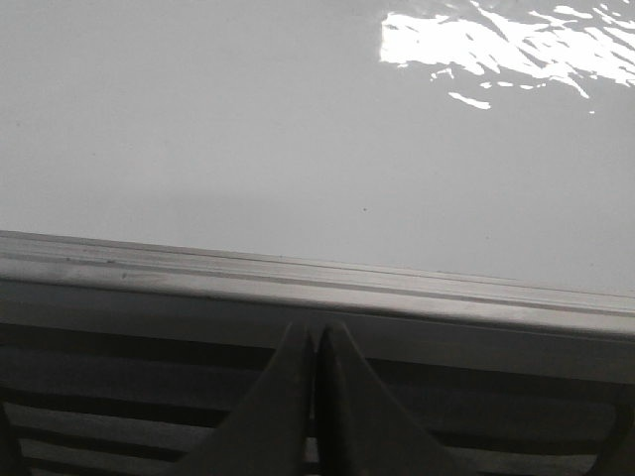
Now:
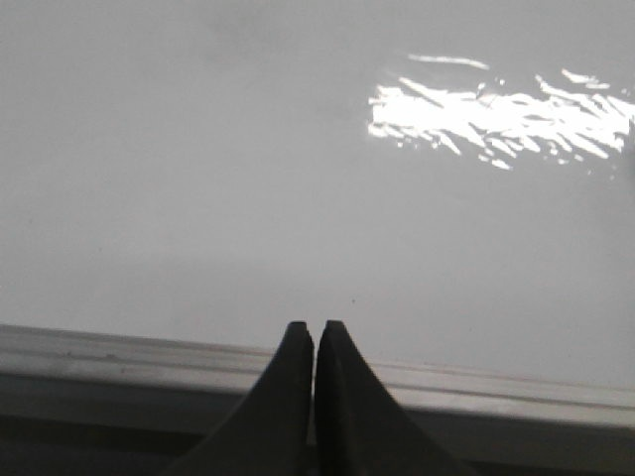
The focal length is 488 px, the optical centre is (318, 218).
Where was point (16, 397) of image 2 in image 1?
[17, 302]
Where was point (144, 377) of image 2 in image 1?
[148, 282]
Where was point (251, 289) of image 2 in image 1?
[257, 195]
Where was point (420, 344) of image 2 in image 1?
[433, 252]
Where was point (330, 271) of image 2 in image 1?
[341, 177]
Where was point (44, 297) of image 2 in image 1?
[39, 202]
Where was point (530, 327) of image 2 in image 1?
[550, 235]
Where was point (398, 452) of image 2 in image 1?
on the gripper
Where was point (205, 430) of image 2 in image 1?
[213, 336]
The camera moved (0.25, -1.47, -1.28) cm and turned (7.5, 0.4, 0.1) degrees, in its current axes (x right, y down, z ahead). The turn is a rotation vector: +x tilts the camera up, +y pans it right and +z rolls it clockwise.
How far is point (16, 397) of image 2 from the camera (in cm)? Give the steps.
In image 1: (17, 302)
Lens distortion: small
Without the rotation = (17, 302) rotated by (-7.5, -0.4, -0.1) degrees = (3, 371)
Disparity in y = 371 - 397 = -26 px
Pixels from centre = 371 - 218 = 153 px
Depth = (focal length * move down - pixels from centre * move ahead) / disparity = (488 * (-1.47) - 153 * (-1.28)) / (-26) = (-717.36 - (-195.84)) / (-26) = -521.52 / (-26) = 20.1 cm
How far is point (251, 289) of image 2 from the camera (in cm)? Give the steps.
In image 1: (257, 195)
Lens distortion: small
Without the rotation = (257, 195) rotated by (-7.5, -0.4, -0.1) degrees = (253, 259)
Disparity in y = 259 - 289 = -30 px
Pixels from centre = 259 - 218 = 41 px
Depth = (focal length * move down - pixels from centre * move ahead) / disparity = (488 * (-1.47) - 41 * (-1.28)) / (-30) = (-717.36 - (-52.48)) / (-30) = -664.88 / (-30) = 22.2 cm
